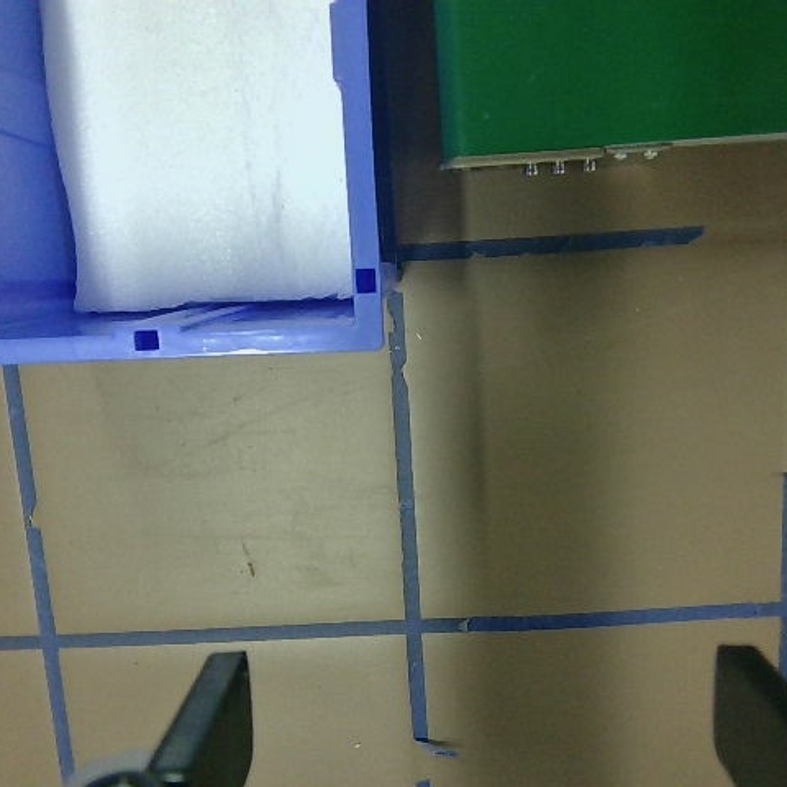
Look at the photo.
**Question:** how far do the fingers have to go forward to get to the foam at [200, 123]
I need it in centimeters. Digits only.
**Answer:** 27.3

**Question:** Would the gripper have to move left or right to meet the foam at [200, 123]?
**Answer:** left

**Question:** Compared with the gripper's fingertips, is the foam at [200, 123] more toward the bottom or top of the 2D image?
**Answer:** top

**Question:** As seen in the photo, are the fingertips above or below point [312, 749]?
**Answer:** above

